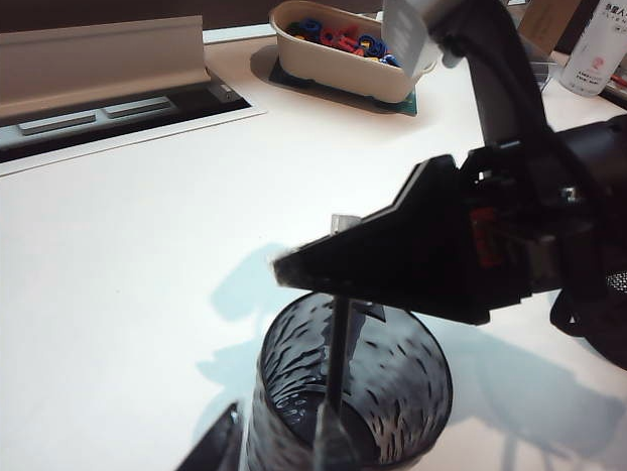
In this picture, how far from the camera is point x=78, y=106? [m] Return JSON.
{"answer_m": 0.434}

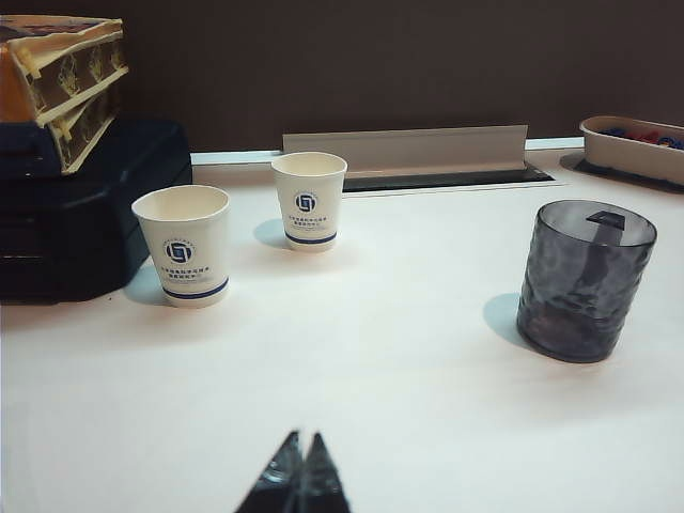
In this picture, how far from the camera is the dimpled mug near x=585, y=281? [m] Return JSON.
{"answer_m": 0.326}

